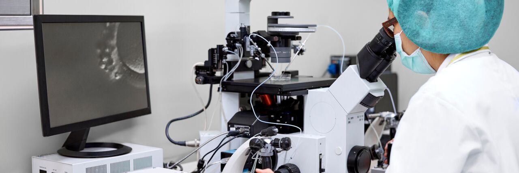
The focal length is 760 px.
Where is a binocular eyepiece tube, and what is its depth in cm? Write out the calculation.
Location: (376, 56)
Opposite edges: (363, 78), (388, 35)
Span in the image = sqrt((388 - 363)^2 + (78 - 35)^2) = 50 px
True span: about 11.7 cm
Depth = focal length * true span / span in the image = 760 * 11.7 / 50 = 177.8 cm
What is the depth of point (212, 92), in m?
2.54
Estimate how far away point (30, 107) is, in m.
2.03
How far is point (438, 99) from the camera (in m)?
1.37
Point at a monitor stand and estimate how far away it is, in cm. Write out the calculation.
Location: (82, 143)
Opposite edges: (63, 143), (131, 150)
Span in the image = sqrt((131 - 63)^2 + (150 - 143)^2) = 68 px
True span: about 18.0 cm
Depth = focal length * true span / span in the image = 760 * 18.0 / 68 = 201.2 cm
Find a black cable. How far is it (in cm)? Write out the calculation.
Location: (186, 117)
Opposite edges: (168, 139), (212, 83)
Span in the image = sqrt((212 - 168)^2 + (139 - 83)^2) = 71 px
True span: about 20.1 cm
Depth = focal length * true span / span in the image = 760 * 20.1 / 71 = 215.2 cm
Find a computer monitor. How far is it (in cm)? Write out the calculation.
Location: (90, 76)
Opposite edges: (84, 156), (94, 16)
Span in the image = sqrt((94 - 84)^2 + (156 - 16)^2) = 140 px
True span: about 36.4 cm
Depth = focal length * true span / span in the image = 760 * 36.4 / 140 = 197.6 cm
